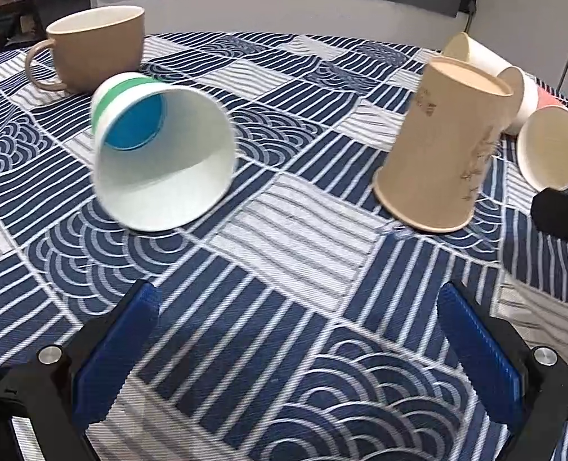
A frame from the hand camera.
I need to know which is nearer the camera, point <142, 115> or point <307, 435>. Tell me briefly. Comparing point <142, 115> with point <307, 435>, the nearer to the camera is point <307, 435>.
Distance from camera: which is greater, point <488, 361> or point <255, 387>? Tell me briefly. Ranking point <488, 361> and point <255, 387> by depth, the farther comes out as point <255, 387>.
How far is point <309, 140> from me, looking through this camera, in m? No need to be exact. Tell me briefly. The camera is separated from point <309, 140> by 0.25m.
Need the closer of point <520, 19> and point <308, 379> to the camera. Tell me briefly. Checking point <520, 19> against point <308, 379>, the one with less depth is point <308, 379>.
